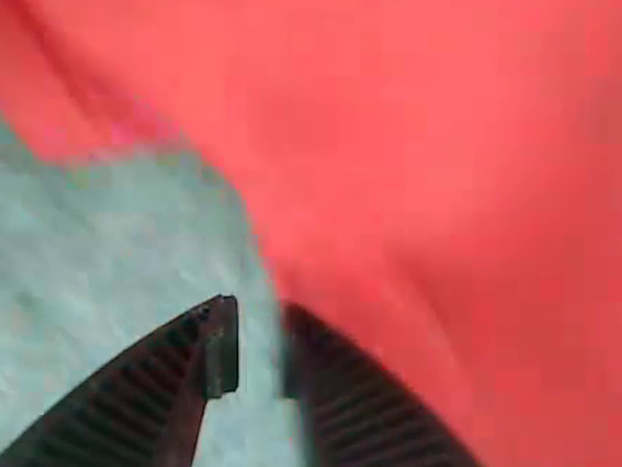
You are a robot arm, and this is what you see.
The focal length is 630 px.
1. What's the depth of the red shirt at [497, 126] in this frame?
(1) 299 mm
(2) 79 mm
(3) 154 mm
3
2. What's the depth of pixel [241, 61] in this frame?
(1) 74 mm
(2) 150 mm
2
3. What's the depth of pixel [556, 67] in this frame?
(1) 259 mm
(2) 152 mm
2
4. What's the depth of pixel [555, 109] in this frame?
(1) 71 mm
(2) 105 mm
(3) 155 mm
3
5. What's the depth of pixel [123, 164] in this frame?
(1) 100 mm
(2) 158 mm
2
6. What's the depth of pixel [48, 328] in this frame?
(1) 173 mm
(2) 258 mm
1
